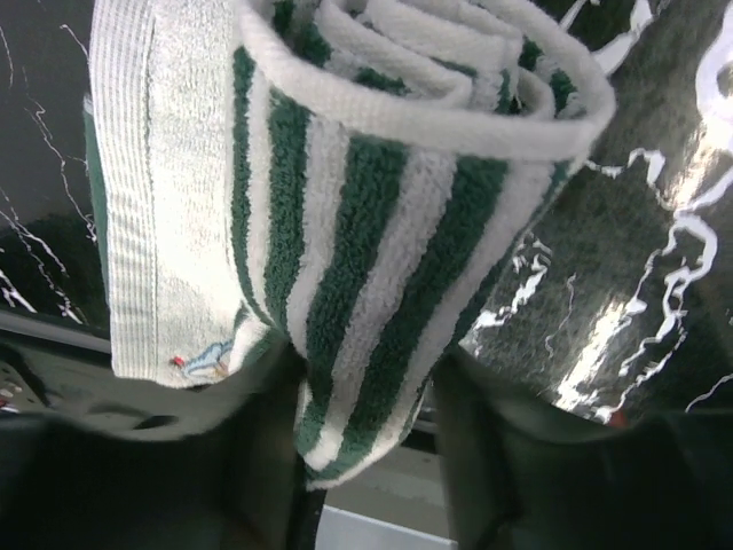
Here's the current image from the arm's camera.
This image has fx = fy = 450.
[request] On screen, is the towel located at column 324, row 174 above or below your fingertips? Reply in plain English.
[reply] The towel located at column 324, row 174 appears above the fingertips in the 2D image.
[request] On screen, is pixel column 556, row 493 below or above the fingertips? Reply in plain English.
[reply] Pixel column 556, row 493 appears below the fingertips in the photo.
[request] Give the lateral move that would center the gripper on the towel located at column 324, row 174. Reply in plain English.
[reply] With respect to the gripper tips, the lateral displacement of the towel located at column 324, row 174 is 0.6 cm left.
